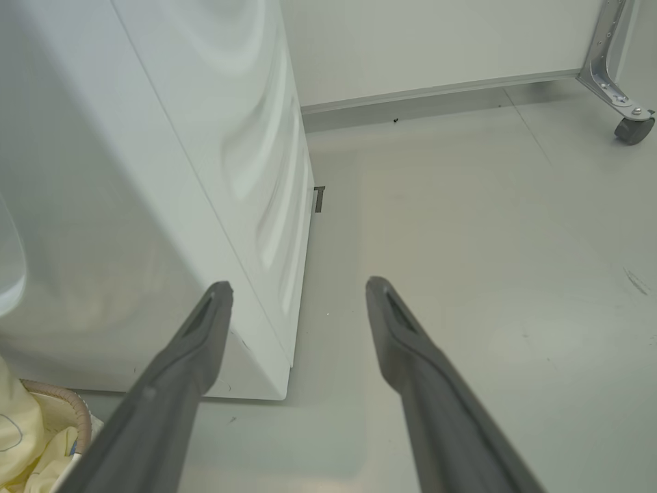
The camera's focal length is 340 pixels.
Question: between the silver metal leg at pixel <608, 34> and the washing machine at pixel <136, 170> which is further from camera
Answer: the silver metal leg

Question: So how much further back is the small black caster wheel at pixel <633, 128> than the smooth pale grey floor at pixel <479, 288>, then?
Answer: 0.125 m

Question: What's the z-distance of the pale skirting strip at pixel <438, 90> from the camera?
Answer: 0.685 m

